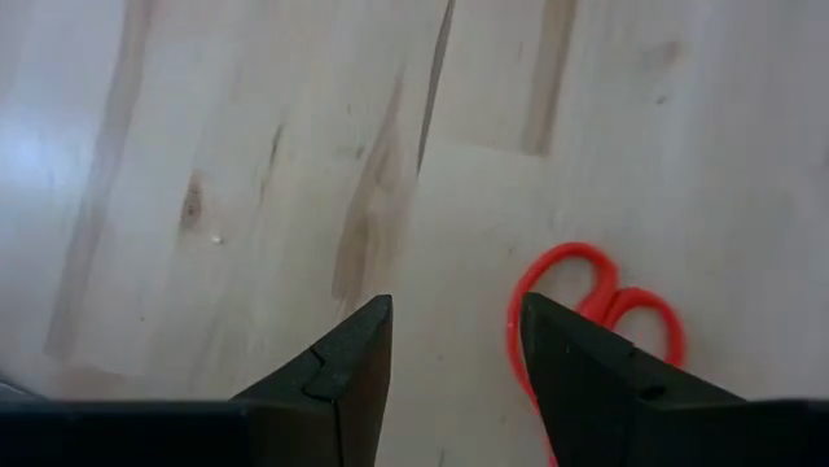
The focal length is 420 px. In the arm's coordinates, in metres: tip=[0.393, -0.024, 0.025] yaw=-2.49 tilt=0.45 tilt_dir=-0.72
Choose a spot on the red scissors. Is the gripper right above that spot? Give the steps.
Red scissors: pixel (595, 305)
Spot straight below the gripper: (458, 302)
Offset right in the image ~ 0.044 m
Offset up in the image ~ -0.001 m
Image right, in the arm's axes = (cos(yaw), sin(yaw)) = (cos(-2.49), sin(-2.49)) = (-0.795, -0.606)
Image up, in the arm's axes = (-sin(yaw), cos(yaw)) = (0.606, -0.795)
Move = offset right * image right + offset up * image up = 0.044 * (-0.795, -0.606) + (-0.001) * (0.606, -0.795) = (-0.036, -0.026) m
Target = tip + move = (0.393, -0.024) + (-0.036, -0.026) = (0.357, -0.050) m
Length of the move = sqrt((-0.036)**2 + (-0.026)**2) = 0.044 m
Lined up (within 0.02 m)? 0.044 >= 0.02, so no
